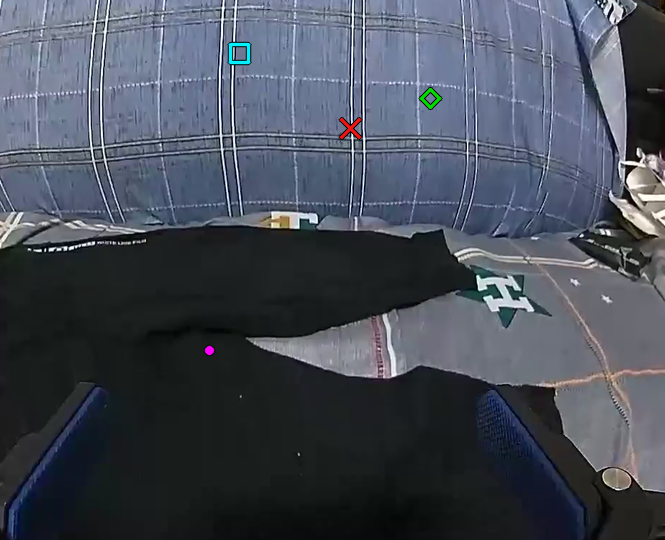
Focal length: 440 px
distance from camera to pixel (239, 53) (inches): 18.2
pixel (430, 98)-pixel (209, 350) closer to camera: pixel (209, 350)
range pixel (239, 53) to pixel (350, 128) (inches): 6.4
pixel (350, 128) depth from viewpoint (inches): 20.5
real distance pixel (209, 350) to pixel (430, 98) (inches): 16.3
